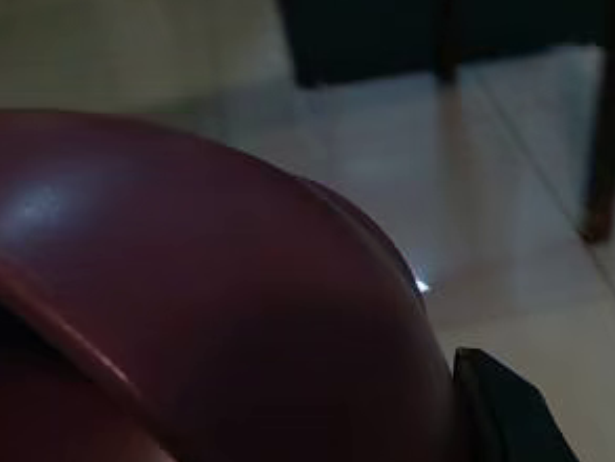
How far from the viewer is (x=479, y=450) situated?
3.04 inches

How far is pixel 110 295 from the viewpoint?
2.45 inches

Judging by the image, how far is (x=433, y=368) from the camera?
79mm

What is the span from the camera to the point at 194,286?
0.217 ft

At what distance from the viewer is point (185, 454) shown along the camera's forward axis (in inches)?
2.30

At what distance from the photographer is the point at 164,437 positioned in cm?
5.8

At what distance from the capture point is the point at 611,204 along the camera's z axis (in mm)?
1245

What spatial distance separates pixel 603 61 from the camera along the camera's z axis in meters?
1.116

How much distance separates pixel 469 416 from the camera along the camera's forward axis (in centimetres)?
8.1
